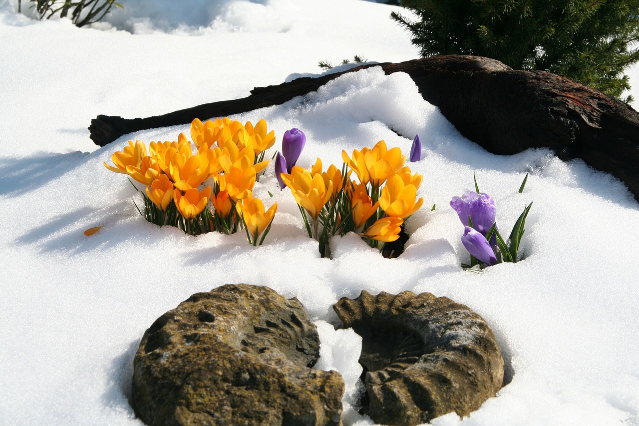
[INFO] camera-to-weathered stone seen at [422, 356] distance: 58.7 cm
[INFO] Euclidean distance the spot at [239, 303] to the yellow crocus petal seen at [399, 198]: 16.8 cm
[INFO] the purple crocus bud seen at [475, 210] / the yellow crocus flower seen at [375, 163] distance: 9.5 cm
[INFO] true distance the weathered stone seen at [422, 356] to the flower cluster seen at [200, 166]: 27.1 cm
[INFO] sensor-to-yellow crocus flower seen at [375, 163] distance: 72.4 cm
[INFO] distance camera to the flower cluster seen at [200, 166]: 73.7 cm
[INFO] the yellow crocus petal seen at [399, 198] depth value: 69.2 cm
